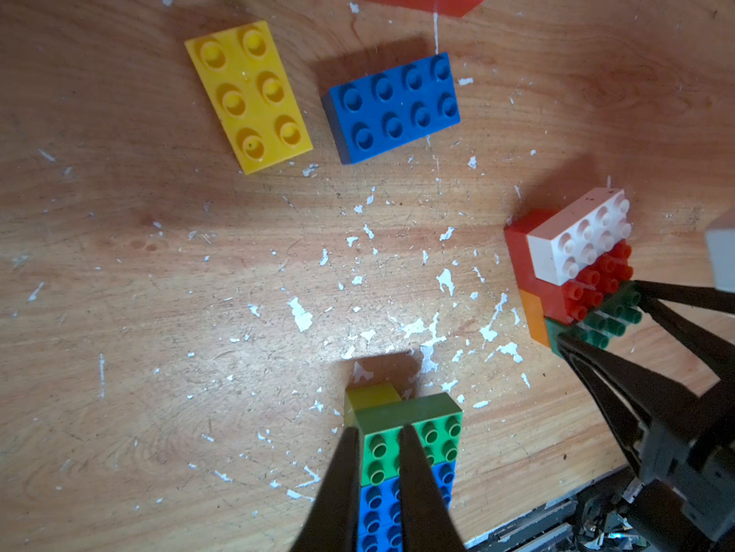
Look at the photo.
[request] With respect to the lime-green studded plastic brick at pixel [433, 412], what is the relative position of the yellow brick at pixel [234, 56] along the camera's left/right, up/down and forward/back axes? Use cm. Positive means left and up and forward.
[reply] [8.9, 15.7, -6.4]
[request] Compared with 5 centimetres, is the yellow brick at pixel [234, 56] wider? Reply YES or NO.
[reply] NO
